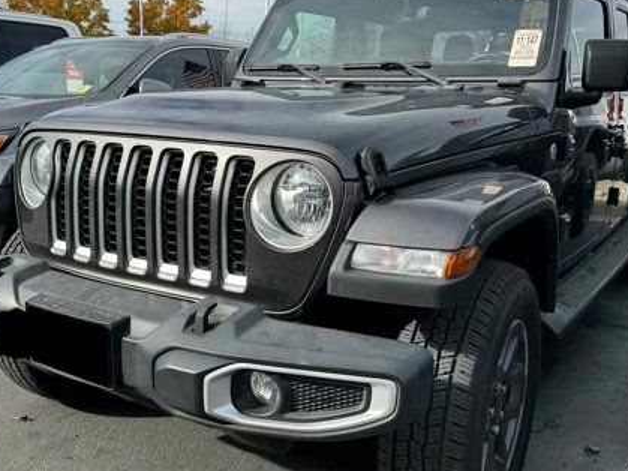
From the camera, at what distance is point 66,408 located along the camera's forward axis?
319 cm

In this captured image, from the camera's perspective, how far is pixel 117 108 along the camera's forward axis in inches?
97.9

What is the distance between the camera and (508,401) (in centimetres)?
239

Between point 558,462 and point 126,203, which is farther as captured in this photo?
point 558,462

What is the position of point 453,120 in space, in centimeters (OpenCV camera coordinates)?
(47, -39, 249)

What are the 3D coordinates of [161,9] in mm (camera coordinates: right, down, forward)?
(-8020, -11831, 38700)

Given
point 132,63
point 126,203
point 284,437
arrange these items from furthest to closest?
1. point 132,63
2. point 126,203
3. point 284,437

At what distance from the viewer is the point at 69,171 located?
2.39 m

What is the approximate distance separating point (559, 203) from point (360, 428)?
1.86 m

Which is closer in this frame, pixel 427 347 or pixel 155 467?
pixel 427 347

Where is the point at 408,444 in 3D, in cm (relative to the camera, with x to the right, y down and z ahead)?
(26, 57, 201)

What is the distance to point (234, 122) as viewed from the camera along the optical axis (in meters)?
2.18

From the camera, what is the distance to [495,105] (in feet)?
9.18

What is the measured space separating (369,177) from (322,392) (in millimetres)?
572

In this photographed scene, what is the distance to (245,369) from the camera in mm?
1807

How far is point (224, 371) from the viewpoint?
181cm

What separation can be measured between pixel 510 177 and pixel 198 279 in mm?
1064

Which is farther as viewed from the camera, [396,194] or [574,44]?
[574,44]

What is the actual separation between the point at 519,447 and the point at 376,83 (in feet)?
5.11

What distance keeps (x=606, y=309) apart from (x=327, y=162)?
133 inches

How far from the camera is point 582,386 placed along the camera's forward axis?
353cm

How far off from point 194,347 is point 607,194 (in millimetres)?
2989

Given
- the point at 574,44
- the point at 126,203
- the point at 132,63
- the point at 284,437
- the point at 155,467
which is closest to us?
the point at 284,437
